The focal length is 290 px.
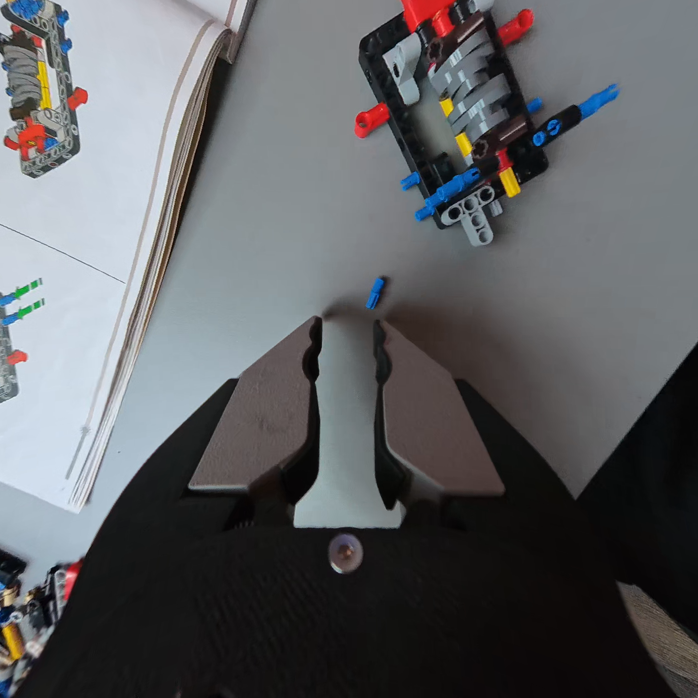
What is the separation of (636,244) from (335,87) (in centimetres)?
17.0

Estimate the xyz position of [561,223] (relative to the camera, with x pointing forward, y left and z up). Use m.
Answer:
(0.149, -0.108, 0.064)

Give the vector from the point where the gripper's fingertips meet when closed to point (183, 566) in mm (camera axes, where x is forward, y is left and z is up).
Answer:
(-104, 27, -51)

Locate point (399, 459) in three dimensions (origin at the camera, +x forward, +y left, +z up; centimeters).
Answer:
(6.9, -1.2, -2.6)

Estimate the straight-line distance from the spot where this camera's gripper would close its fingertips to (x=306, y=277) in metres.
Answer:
0.032

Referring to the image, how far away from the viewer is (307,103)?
14.0 centimetres

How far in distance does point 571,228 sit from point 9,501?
0.350m

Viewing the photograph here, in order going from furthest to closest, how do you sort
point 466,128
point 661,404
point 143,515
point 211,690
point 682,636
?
point 682,636, point 661,404, point 466,128, point 143,515, point 211,690

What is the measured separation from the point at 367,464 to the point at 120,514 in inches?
5.12

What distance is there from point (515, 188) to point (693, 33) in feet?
0.383

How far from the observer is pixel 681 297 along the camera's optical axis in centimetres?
15.5

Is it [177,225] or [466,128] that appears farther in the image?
[177,225]

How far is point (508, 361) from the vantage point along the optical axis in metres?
0.161

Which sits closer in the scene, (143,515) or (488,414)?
(143,515)

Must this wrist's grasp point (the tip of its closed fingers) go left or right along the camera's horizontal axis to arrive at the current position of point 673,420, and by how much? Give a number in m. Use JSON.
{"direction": "right", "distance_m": 0.219}

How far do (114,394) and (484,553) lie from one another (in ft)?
0.625

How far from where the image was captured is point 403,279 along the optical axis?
0.506ft

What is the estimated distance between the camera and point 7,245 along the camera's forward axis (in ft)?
0.482

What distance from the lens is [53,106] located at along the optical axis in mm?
134

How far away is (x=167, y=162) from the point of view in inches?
5.09

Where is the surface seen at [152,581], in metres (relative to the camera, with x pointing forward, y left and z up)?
(0.047, 0.031, -0.037)

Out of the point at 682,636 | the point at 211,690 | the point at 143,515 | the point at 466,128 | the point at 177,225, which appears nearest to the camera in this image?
the point at 211,690

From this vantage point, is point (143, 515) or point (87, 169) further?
point (87, 169)

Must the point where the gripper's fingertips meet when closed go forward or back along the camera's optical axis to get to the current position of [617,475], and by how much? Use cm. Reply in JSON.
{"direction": "forward", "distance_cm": 7.7}

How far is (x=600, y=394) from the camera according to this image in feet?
0.537

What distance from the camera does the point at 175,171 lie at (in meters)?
0.133

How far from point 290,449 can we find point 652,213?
0.678 ft
